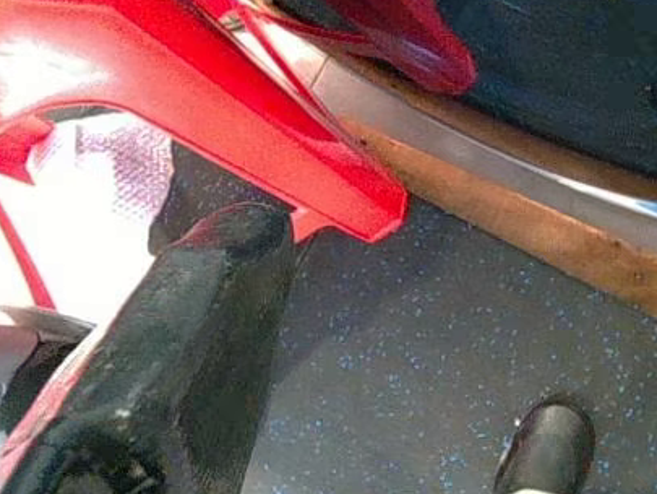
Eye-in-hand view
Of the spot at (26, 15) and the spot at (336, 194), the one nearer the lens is the spot at (26, 15).
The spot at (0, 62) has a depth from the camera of 28.8 centimetres.
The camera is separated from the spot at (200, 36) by 35.0 centimetres.
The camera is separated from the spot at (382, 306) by 65.4 centimetres.
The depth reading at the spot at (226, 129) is 40.3 centimetres.
